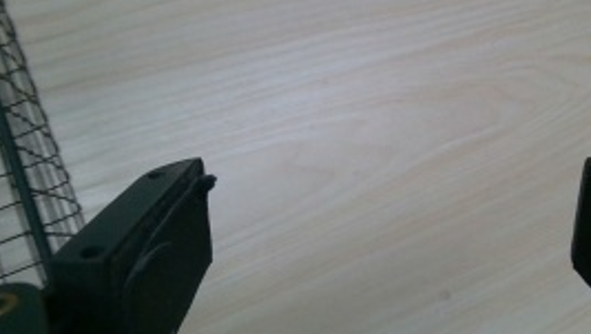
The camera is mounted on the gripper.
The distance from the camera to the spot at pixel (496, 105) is 29.2 centimeters.
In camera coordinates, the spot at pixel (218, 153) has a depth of 25.8 centimeters.
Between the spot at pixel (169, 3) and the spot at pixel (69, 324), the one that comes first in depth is the spot at pixel (69, 324).
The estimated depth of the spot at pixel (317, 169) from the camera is 26.6 centimeters.
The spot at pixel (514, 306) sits 27.2 centimeters from the camera.
